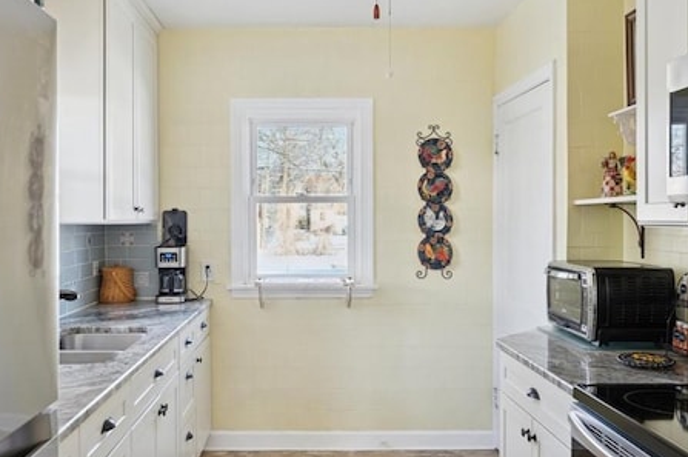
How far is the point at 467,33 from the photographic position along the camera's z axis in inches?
142

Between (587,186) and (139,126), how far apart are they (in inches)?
90.3

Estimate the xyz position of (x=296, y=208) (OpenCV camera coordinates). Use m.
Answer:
(-0.31, -0.13, 3.62)

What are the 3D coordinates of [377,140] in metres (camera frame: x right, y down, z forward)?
(0.21, -0.55, 3.57)

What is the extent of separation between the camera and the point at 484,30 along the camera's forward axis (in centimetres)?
360

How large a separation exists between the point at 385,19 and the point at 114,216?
194cm

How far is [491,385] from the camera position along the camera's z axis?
3611 millimetres

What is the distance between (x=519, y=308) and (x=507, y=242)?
403mm

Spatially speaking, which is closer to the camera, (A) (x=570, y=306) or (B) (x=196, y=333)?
(A) (x=570, y=306)

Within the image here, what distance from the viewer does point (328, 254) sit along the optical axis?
364cm

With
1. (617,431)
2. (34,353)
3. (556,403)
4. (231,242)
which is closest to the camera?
(34,353)

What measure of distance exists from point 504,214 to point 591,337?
51.5 inches

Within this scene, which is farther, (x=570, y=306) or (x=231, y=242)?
(x=231, y=242)

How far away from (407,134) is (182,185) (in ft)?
4.74

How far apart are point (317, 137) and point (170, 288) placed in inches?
51.5

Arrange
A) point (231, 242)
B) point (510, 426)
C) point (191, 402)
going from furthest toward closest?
point (231, 242)
point (191, 402)
point (510, 426)

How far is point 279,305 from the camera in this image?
3.56m

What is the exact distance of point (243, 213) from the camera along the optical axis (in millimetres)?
3542

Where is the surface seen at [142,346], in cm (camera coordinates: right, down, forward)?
(-77, 45, 214)

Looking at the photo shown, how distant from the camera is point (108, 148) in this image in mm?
2610

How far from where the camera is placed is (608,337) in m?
2.24

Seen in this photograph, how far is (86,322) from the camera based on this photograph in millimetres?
2649

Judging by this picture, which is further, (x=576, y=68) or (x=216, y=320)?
(x=216, y=320)
